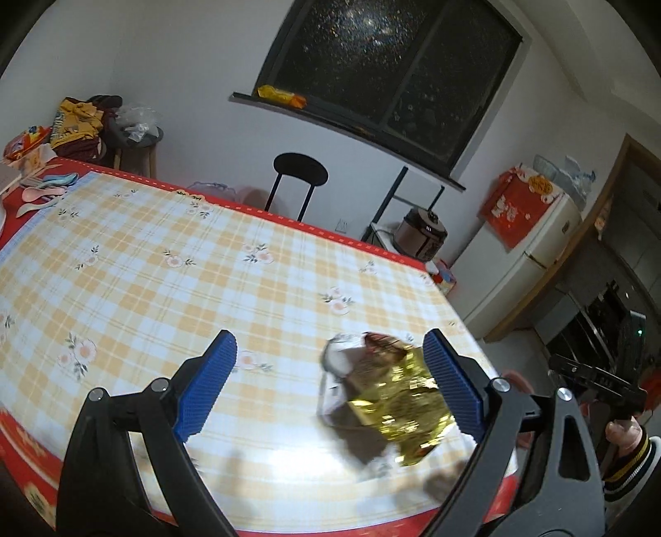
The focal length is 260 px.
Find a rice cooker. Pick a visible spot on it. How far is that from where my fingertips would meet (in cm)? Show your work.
Where the fingertips would meet: at (330, 331), depth ≈ 13.1 cm
Rice cooker: at (418, 237), depth ≈ 133.7 cm
Forward = object depth − fingertip depth = 133.7 − 13.1 = 120.6 cm
Right of the fingertips ≈ 48.3 cm
Down from the fingertips ≈ -18.3 cm
Total distance = √(forward² + right² + down²) = √(120.6² + 48.3² + (-18.3)²) = 131.2 cm
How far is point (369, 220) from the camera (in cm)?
165.4
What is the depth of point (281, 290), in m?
0.447
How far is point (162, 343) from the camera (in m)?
0.275
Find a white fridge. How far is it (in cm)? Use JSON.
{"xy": [494, 276], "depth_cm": 149.9}
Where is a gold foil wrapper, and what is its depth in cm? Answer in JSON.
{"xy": [405, 405], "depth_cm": 25.1}
